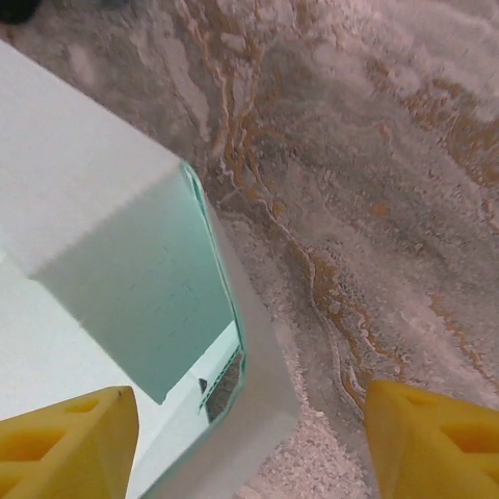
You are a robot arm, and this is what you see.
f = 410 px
Does the end effector need a leftward or rightward shift to align with the paper box at (89, 274)? Reply in plain English.
Left, as far as I can tell.
